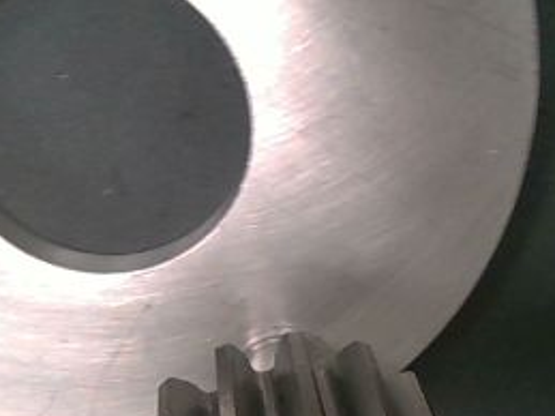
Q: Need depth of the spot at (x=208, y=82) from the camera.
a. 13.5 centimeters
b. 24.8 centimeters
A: a.
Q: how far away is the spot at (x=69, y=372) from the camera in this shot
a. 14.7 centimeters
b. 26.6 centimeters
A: a.
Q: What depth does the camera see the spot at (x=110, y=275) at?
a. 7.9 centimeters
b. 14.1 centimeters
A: b.
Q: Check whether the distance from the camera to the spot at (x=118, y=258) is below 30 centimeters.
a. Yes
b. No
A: a.
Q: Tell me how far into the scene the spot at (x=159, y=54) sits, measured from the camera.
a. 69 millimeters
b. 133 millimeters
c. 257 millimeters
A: b.
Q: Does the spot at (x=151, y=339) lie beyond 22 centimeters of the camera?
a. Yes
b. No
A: b.
